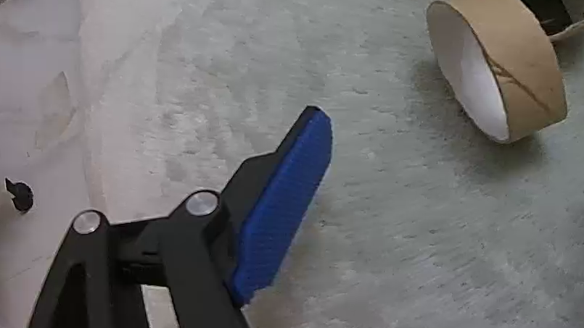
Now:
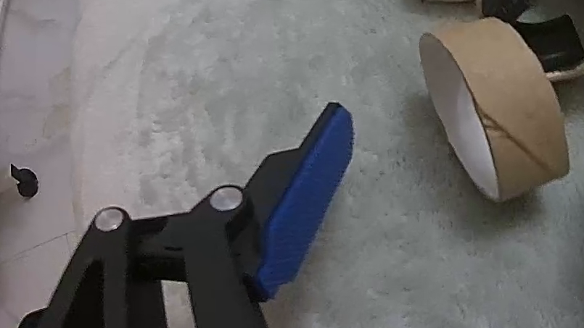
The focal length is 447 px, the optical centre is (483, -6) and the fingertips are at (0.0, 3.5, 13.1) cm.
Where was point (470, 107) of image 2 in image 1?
[478, 61]
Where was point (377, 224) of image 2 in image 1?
[401, 176]
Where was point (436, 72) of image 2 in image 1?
[443, 37]
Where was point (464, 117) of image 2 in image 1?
[471, 74]
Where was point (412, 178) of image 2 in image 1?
[427, 134]
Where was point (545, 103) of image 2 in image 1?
[545, 54]
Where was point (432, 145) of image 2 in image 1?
[442, 104]
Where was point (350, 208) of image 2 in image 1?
[373, 164]
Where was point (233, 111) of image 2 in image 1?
[255, 88]
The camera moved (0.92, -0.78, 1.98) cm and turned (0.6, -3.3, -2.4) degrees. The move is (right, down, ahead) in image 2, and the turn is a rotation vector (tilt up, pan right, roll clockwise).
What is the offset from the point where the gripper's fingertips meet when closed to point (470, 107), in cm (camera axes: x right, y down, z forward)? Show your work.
Same point in image 1: (478, 61)
Lens distortion: small
Corrected for the turn = (478, 61) rotated by (-0.6, 3.3, 2.4) degrees = (501, 66)
Shift in y = 66 - 107 = -41 px
Pixels from centre = 66 - (-6) = 72 px
Depth = (focal length × move down - pixels from centre × move ahead) / shift = (447 × (-0.78) - 72 × 1.98) / (-41) = (-348.66 - 142.56) / (-41) = -491.22 / (-41) = 12.0 cm
Right of the camera = (x - centre x) × depth / focal length = (470 - 483) × 12.0 / 447 = -0.3 cm
Down from the camera = (y - centre y) × depth / focal length = (107 - (-6)) × 12.0 / 447 = 3.0 cm
Offset = (right, down, depth) - fingertips = (-0.3, 3.0, 12.0) - (0.0, 3.5, 13.1) = (-0.3, -0.5, -1.1) cm
Would the fingertips close on that exact spot? yes
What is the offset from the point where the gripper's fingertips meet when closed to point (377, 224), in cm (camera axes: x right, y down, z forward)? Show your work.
Same point in image 1: (401, 176)
Lens distortion: too large to triangulate
Estimated depth ≈ 11.4 cm
Right of the camera ≈ -3.1 cm
Down from the camera ≈ 6.7 cm
Offset = (right, down, depth) - fingertips = (-3.1, 6.7, 11.4) - (0.0, 3.5, 13.1) = (-3.1, 3.2, -1.7) cm
Would the fingertips close on that exact spot? no
